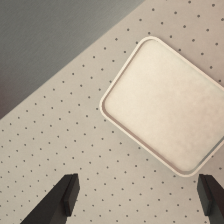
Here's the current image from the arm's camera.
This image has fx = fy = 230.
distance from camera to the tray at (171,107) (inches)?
approximately 11.8 in
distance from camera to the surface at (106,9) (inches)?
approximately 43.2 in
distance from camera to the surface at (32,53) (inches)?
approximately 50.5 in
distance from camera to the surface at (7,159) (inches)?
approximately 16.6 in
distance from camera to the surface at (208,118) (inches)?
approximately 11.2 in
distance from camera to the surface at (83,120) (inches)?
approximately 14.0 in
